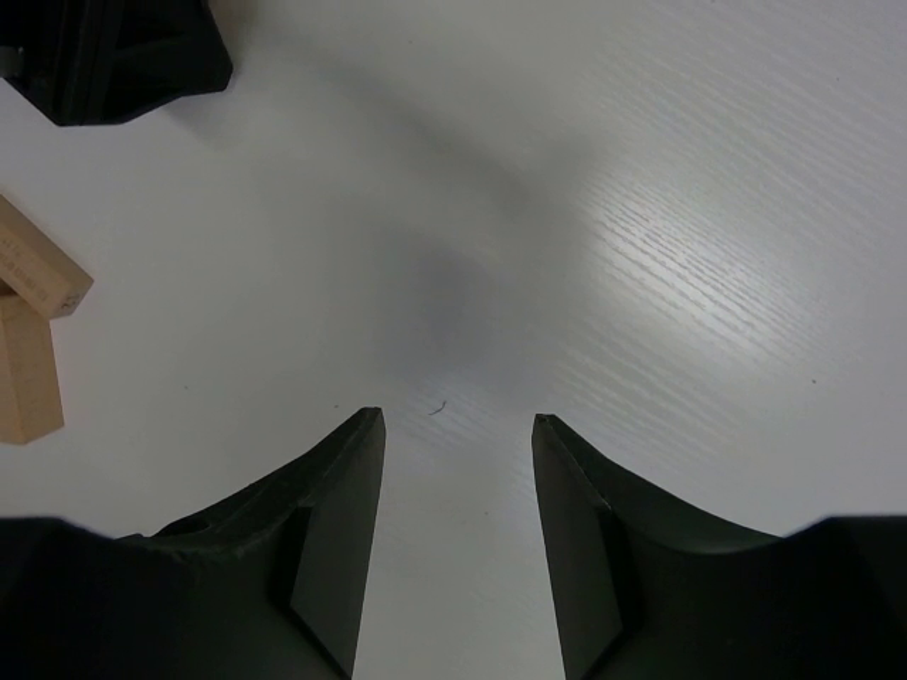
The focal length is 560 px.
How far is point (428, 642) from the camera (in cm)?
29.5
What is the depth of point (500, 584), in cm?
27.9
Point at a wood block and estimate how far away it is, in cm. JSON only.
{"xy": [36, 268], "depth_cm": 26.0}
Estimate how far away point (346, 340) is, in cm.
25.9
